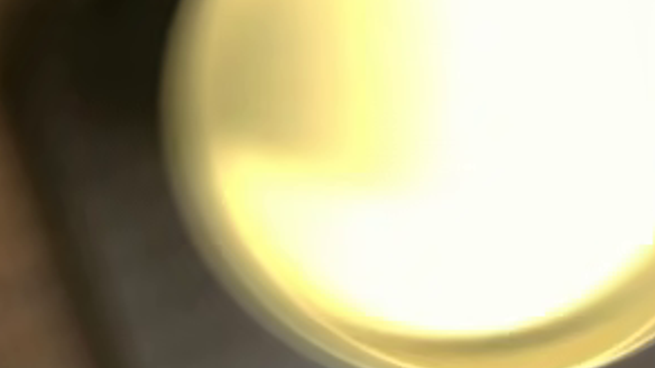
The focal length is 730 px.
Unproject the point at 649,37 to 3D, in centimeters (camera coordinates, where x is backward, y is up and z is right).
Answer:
(-26.2, 4.9, 10.6)

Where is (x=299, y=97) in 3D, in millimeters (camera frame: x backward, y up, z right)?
(-248, 29, -10)

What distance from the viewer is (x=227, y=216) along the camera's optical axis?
0.246 meters

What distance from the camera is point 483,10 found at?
0.261 meters

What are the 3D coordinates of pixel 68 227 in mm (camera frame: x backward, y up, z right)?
(-243, -15, -90)

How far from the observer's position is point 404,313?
245mm

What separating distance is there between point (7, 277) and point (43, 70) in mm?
74

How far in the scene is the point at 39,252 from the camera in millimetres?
242

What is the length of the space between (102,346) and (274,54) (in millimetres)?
115

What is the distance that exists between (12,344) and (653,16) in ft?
0.801

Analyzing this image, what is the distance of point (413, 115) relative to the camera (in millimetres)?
255

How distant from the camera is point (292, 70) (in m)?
0.248

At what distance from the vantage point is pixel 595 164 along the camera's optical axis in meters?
0.260

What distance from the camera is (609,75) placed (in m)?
0.263

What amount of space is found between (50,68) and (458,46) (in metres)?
0.142

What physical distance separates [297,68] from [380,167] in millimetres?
43

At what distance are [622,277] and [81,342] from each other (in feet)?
0.594

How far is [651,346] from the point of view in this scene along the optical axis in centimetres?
25.7
